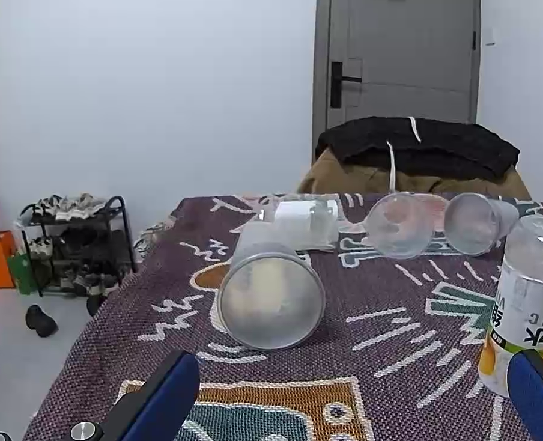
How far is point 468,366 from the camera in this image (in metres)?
0.252

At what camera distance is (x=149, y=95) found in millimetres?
1773

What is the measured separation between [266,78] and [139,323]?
1631mm

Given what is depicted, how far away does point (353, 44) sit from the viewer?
1.664 meters

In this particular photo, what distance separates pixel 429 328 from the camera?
0.309 metres

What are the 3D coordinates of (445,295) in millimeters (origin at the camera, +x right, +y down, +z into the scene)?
(186, 82, 361)

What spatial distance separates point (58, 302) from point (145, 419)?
217.5 centimetres

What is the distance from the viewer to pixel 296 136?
6.017 feet

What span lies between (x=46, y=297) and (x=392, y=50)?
235.4 cm

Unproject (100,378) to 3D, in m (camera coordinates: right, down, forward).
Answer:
(-0.142, 0.119, 0.252)

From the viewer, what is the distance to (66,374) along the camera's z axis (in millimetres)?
237

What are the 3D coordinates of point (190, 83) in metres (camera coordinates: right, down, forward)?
(-0.431, -0.686, 1.757)

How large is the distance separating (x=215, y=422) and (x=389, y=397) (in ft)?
0.410

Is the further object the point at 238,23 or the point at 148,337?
the point at 238,23

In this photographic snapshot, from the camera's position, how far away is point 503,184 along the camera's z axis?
2.340ft

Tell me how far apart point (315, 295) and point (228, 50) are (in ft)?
5.558

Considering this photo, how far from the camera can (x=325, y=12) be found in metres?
1.618

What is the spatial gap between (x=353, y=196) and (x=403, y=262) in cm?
19.9

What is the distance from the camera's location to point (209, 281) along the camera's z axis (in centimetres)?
42.9

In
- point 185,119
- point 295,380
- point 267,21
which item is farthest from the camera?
point 185,119

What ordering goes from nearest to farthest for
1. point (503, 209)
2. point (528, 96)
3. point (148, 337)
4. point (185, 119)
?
point (148, 337)
point (503, 209)
point (528, 96)
point (185, 119)

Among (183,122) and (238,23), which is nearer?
(238,23)

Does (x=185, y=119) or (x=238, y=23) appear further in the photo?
(x=185, y=119)
